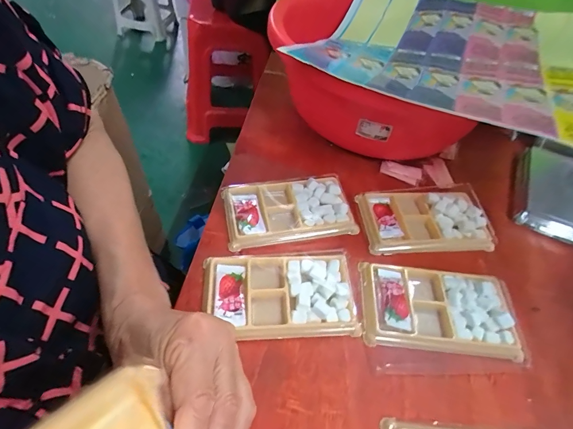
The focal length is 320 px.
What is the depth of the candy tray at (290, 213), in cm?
35.0
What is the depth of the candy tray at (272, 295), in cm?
29.2
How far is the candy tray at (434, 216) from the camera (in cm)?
34.9
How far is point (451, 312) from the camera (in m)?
0.285
